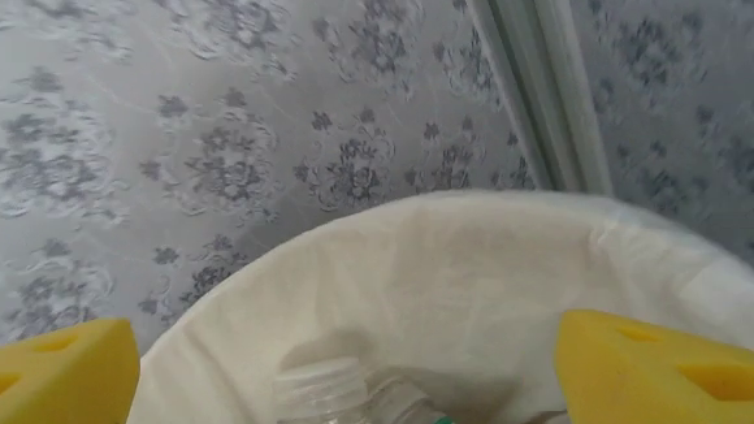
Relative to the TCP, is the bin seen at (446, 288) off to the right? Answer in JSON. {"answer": true}
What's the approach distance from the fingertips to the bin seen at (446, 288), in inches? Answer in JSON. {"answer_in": 3.9}
